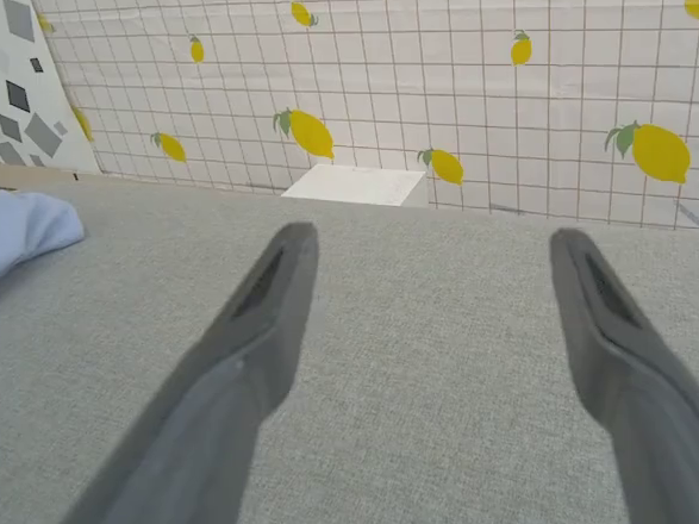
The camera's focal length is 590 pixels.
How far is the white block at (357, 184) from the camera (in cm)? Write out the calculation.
Physical size ≈ 23.5 cm
Edge pixels: (298, 180), (426, 190)
Apparent size = √((426 − 298)² + (190 − 180)²) = 128 px
Depth = focal length × physical size / apparent size = 590 × 23.5 / 128 = 108.3 cm
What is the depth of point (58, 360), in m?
0.327
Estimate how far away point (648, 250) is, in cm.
38.8
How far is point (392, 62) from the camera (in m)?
0.950
